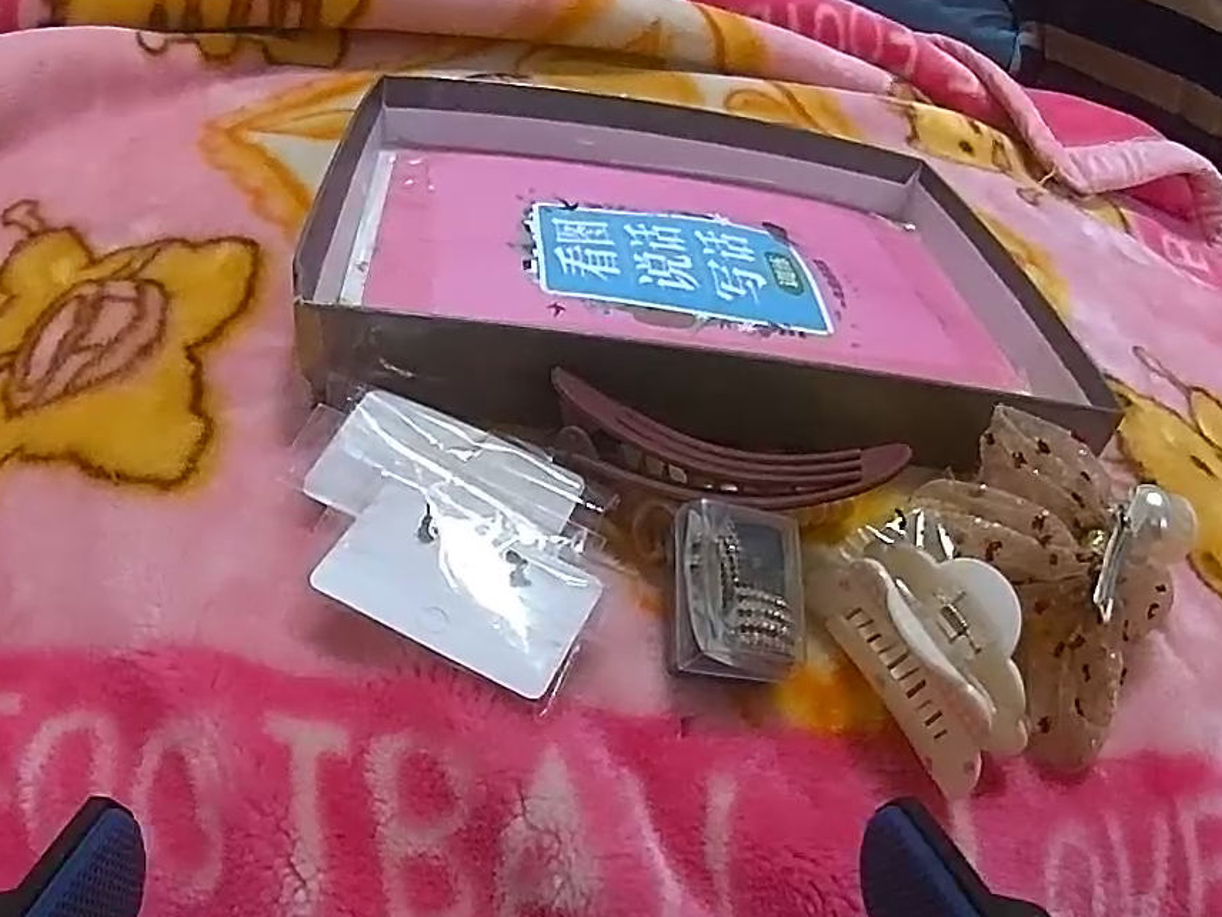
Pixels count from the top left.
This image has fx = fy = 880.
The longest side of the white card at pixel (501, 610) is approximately 0.065 m.
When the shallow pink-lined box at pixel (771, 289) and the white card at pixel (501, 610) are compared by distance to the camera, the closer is the white card.
